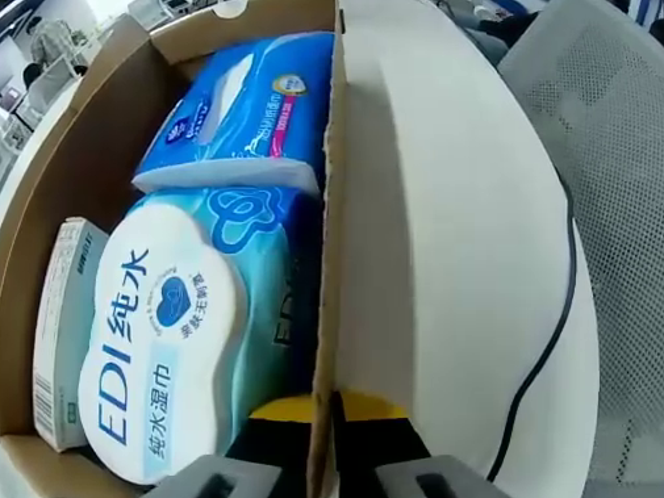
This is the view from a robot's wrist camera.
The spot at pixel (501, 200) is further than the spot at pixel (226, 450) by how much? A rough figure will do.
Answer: 8 centimeters
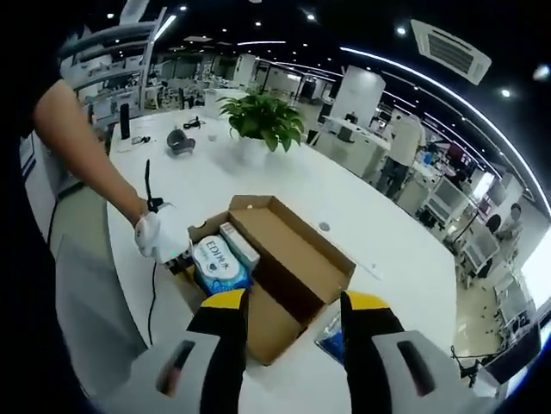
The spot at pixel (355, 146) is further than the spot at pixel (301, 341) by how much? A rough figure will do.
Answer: 269 centimeters
